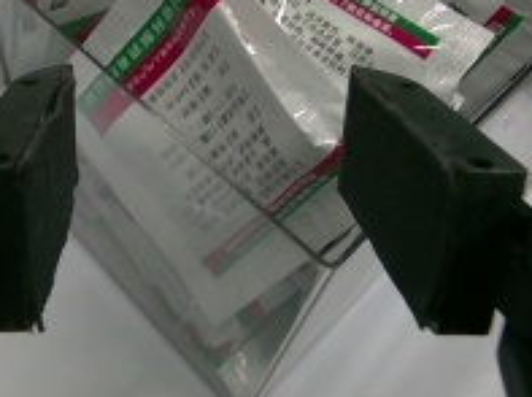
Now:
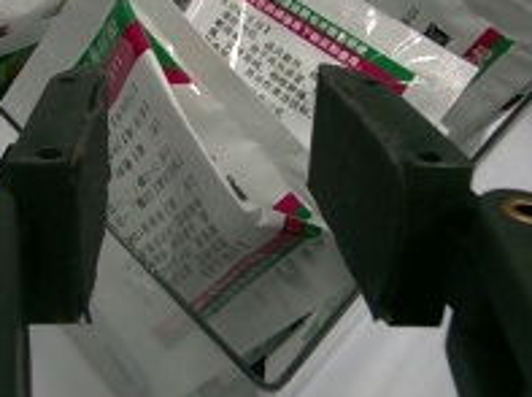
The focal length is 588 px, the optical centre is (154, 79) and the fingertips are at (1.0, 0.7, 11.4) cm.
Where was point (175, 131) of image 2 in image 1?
[243, 69]
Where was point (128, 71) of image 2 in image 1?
[199, 22]
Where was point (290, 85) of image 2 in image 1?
[329, 47]
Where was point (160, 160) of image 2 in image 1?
[226, 98]
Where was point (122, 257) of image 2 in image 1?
[185, 188]
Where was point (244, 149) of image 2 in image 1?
[291, 98]
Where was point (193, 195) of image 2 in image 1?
[256, 124]
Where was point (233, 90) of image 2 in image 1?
[282, 47]
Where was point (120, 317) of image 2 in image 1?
[174, 250]
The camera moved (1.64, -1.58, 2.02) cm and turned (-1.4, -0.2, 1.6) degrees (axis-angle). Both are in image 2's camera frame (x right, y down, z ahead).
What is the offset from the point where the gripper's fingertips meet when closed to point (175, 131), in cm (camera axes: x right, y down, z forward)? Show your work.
Match in image 1: (243, 69)
Lens distortion: small
Without the rotation = (243, 69) rotated by (1.4, 0.2, -1.6) degrees = (245, 52)
Parallax in y = 52 − 131 = -79 px
Pixels from centre = 52 − 79 = -27 px
Depth = (focal length × move down − pixels from centre × move ahead) ÷ parallax = (588 × (-1.58) − (-27) × 2.02) ÷ (-79) = (-929.04 − (-54.54)) ÷ (-79) = -874.5 ÷ (-79) = 11.1 cm
Right of the camera = (x − centre x) × depth ÷ focal length = (175 − 154) × 11.1 ÷ 588 = 0.4 cm
Down from the camera = (y − centre y) × depth ÷ focal length = (131 − 79) × 11.1 ÷ 588 = 1.0 cm
Offset = (right, down, depth) − fingertips = (0.4, 1.0, 11.1) − (1.0, 0.7, 11.4) = (-0.6, 0.3, -0.3) cm
Between the fingers? yes
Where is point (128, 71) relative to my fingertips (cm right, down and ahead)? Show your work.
Match in image 1: (199, 22)
Lens distortion: small
Without the rotation = (199, 22) rotated by (1.4, 0.2, -1.6) degrees = (199, 6)
Parallax in x = 199 − 128 = 71 px
Pixels from centre = 199 − 154 = 45 px
Depth = (focal length × move right − pixels from centre × move ahead) ÷ parallax = (588 × 1.64 − 45 × 2.02) ÷ 71 = (964.32 − 90.9) ÷ 71 = 873.42 ÷ 71 = 12.3 cm
Right of the camera = (x − centre x) × depth ÷ focal length = (128 − 154) × 12.3 ÷ 588 = -0.5 cm
Down from the camera = (y − centre y) × depth ÷ focal length = (71 − 79) × 12.3 ÷ 588 = -0.2 cm
Offset = (right, down, depth) − fingertips = (-0.5, -0.2, 12.3) − (1.0, 0.7, 11.4) = (-1.5, -0.9, 0.9) cm
Between the fingers? maybe
